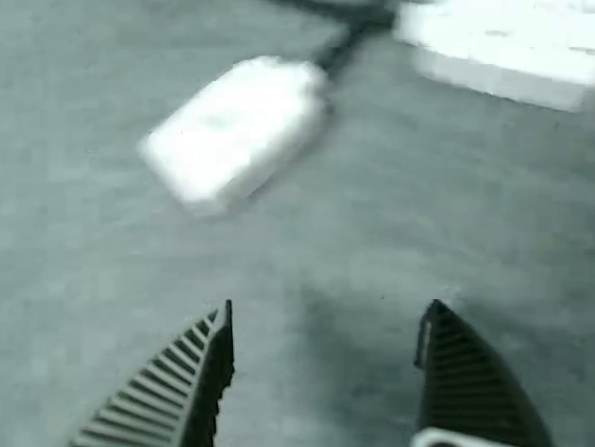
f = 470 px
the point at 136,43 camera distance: 188 millimetres
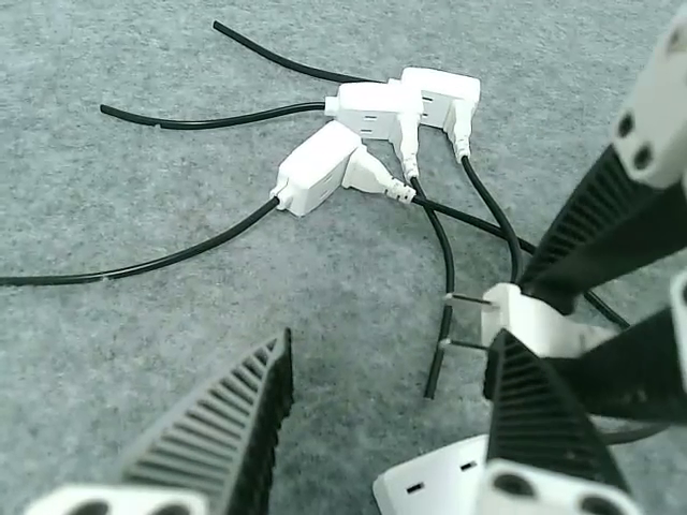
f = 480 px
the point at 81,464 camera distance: 170 millimetres
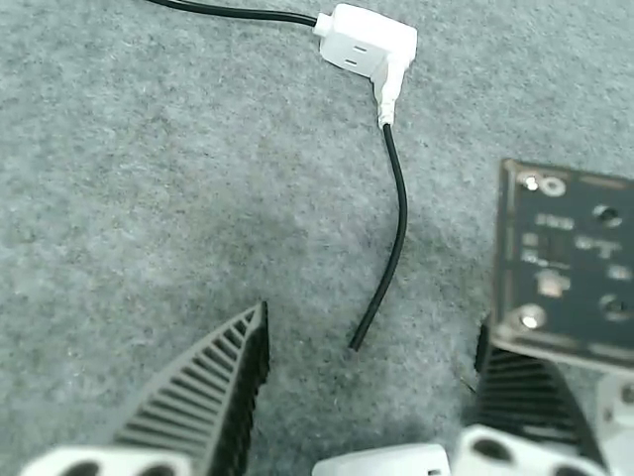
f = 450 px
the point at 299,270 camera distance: 195 millimetres
